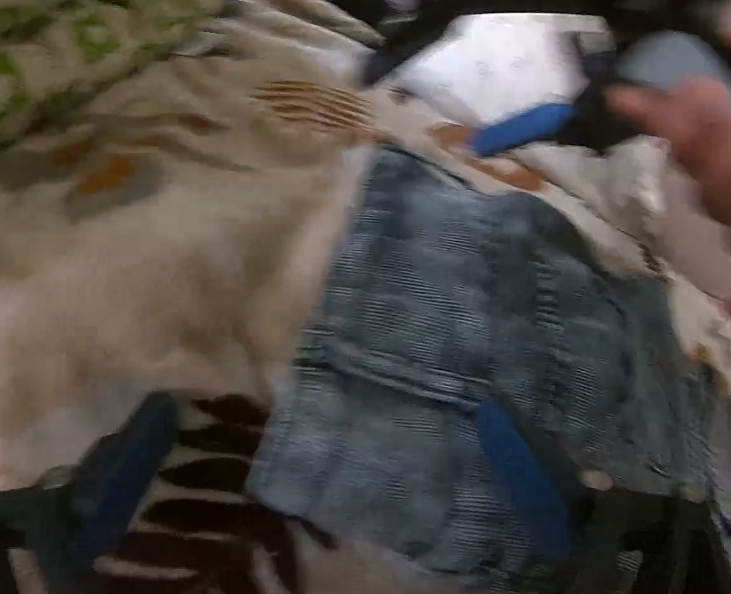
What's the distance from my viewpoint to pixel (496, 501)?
~9.8 cm
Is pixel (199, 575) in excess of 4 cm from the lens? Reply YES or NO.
YES
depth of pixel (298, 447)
~10.5 cm
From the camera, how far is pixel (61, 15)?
~12.8 cm
